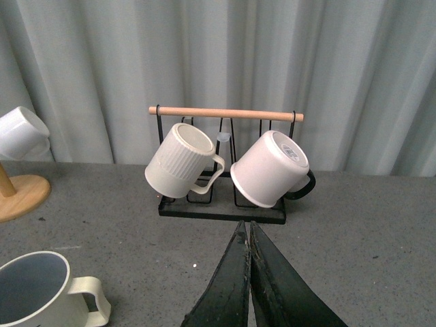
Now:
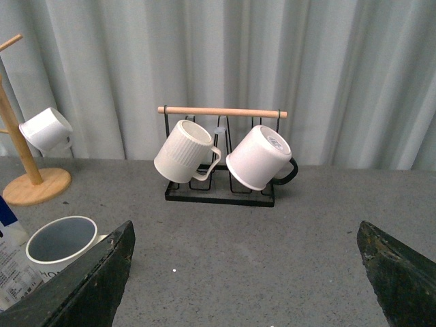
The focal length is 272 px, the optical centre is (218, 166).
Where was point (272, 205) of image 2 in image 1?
[283, 222]
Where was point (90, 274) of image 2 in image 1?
on the gripper
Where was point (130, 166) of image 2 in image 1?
[119, 172]
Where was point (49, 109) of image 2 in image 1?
[18, 109]
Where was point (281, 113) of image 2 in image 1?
[296, 116]
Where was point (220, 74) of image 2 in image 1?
[222, 67]
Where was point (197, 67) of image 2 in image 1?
[196, 59]
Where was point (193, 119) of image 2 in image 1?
[190, 121]
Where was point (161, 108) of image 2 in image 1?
[153, 109]
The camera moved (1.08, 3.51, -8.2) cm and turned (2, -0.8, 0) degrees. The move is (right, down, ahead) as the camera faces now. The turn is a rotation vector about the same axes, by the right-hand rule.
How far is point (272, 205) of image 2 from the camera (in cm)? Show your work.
Match in image 1: (283, 222)
Lens distortion: small
Without the rotation = (283, 222) rotated by (-2, 0.8, 0) degrees = (288, 232)
Shift in y = 232 − 205 = 27 px
Pixels from centre = 232 − 166 = 66 px
Depth = (focal length × move down − pixels from centre × move ahead) / shift = (272 × 3.51 − 66 × (-8.2)) / 27 = (954.72 − (-541.2)) / 27 = 1495.92 / 27 = 55.4 cm
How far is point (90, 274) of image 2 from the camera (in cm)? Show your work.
Match in image 1: it moves with the camera, so can't triangulate
Depth ≈ 7.0 cm
